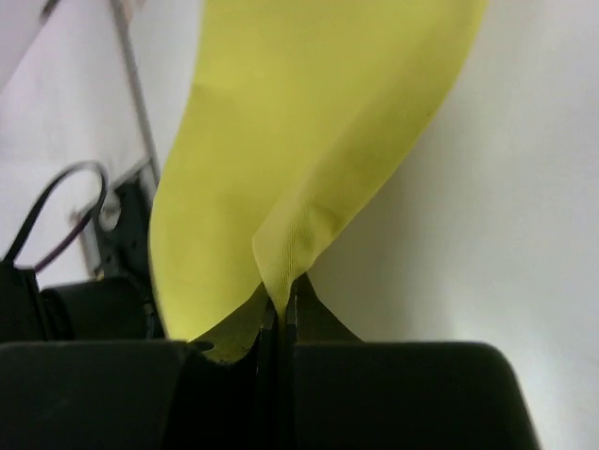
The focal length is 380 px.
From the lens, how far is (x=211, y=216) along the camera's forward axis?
0.216m

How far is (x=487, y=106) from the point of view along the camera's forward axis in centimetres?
14.3

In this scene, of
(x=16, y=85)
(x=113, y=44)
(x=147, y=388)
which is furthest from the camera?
(x=16, y=85)

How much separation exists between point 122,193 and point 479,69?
0.832 ft

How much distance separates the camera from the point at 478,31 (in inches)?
5.64

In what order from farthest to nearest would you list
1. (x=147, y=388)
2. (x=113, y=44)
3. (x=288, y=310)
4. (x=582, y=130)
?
(x=113, y=44), (x=582, y=130), (x=288, y=310), (x=147, y=388)

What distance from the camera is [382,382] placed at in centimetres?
3.1

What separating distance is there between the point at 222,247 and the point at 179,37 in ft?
0.496

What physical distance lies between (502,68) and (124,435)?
0.161 metres

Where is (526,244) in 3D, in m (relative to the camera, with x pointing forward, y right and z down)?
(0.136, 0.084, 0.007)

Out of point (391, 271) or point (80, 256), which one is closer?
point (391, 271)

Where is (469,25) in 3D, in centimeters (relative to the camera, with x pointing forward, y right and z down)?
(14.4, 6.6, -7.8)

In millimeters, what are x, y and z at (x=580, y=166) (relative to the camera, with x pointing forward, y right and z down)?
(126, 96, -20)

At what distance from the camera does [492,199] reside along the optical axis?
5.62 inches

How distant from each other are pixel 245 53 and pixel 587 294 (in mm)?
193

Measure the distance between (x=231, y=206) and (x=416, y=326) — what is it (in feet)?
0.379

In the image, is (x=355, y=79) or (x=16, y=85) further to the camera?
(x=16, y=85)

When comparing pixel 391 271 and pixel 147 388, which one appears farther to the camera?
pixel 391 271

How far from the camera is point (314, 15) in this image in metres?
0.181

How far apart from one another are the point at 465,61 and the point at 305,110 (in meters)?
0.076

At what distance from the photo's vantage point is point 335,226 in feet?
0.506

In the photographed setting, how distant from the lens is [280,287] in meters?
0.117

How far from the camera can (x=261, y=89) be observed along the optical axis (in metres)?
0.203
